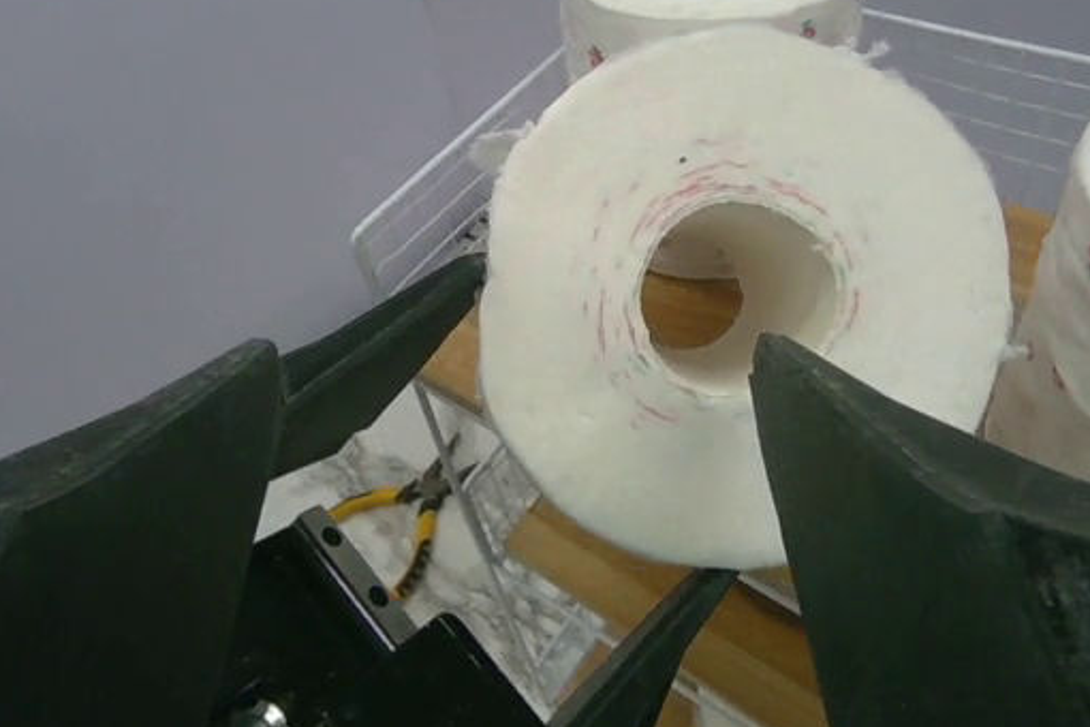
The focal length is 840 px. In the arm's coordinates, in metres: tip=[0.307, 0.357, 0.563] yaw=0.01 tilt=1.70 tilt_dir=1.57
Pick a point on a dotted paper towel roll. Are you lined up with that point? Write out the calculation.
Dotted paper towel roll: at (796, 157)
Spot straight below the gripper: (536, 437)
Gap right in the picture ≈ 0.058 m
Gap up in the picture ≈ 0.040 m
Picture right, in the arm's axes = (cos(yaw), sin(yaw)) = (cos(0.01), sin(0.01)) = (1.000, 0.010)
Picture up, in the arm's axes = (-sin(yaw), cos(yaw)) = (-0.010, 1.000)
Move = gap right × picture right + gap up × picture up = 0.058 × (1.000, 0.010) + 0.040 × (-0.010, 1.000) = (0.058, 0.041) m
Goal = tip + move = (0.307, 0.357) + (0.058, 0.041) = (0.365, 0.398) m
Distance to move = √(0.058² + 0.041²) = 0.071 m
Lined up (within 0.02 m)? 0.071 ≥ 0.02, so no
